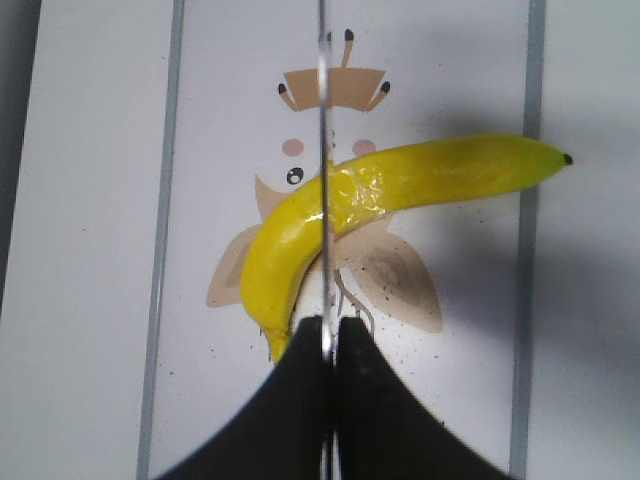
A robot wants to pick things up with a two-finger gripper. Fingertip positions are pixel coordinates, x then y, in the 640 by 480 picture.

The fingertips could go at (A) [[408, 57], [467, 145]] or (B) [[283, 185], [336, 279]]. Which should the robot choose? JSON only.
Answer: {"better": "B", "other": "finger_hits_object"}

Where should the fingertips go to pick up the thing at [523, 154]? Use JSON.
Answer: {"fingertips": [[322, 147], [387, 244]]}

